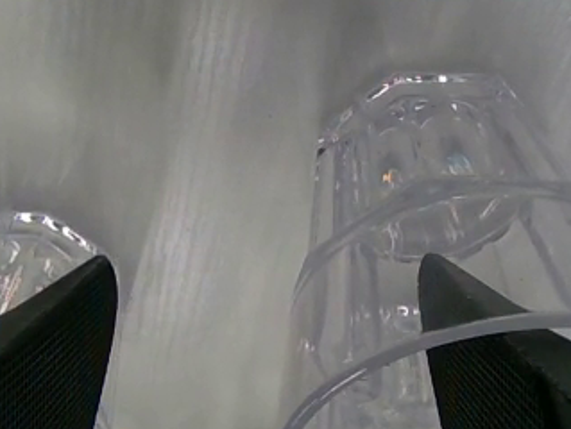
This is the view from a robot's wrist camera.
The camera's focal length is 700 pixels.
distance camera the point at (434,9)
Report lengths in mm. 163
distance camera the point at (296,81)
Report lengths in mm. 175
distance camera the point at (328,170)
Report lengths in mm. 177
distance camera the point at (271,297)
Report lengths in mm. 225
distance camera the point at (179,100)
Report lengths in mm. 178
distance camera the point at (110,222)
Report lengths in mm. 204
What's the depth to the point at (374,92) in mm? 177
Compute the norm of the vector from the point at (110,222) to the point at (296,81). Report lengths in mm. 71
